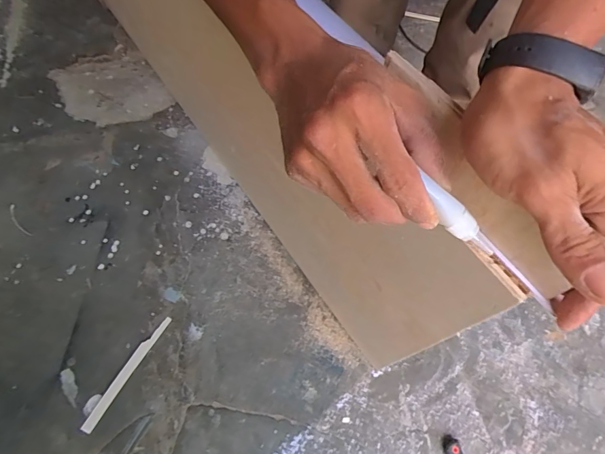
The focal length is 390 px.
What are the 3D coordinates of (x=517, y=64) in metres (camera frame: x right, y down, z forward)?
(0.110, -0.083, 0.199)

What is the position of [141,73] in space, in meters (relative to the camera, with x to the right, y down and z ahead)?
(-0.481, -0.457, 1.163)

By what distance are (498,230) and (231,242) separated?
2.429ft

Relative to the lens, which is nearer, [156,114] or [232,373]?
[232,373]

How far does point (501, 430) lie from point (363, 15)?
80.1 cm

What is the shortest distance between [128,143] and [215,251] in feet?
1.301

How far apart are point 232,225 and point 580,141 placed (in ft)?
2.699

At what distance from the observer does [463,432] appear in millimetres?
753

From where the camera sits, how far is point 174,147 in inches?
40.74

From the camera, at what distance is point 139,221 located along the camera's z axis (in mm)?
929

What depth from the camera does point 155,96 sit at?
1116 mm

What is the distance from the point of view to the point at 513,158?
7.43 inches

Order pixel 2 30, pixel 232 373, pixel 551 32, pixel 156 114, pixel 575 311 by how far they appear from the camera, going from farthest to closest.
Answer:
pixel 2 30 → pixel 156 114 → pixel 232 373 → pixel 575 311 → pixel 551 32

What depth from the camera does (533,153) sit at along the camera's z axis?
0.605ft

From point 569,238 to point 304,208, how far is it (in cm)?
39.6

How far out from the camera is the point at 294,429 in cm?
75.0

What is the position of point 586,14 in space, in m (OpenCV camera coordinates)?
(0.138, -0.103, 0.189)

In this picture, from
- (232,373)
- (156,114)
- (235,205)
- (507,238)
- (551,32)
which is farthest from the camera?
(156,114)

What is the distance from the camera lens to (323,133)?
0.205m

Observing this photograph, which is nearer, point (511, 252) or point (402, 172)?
point (402, 172)

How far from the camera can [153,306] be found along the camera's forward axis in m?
0.842

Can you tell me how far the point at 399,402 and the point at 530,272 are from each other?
0.628m

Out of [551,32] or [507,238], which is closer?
[551,32]
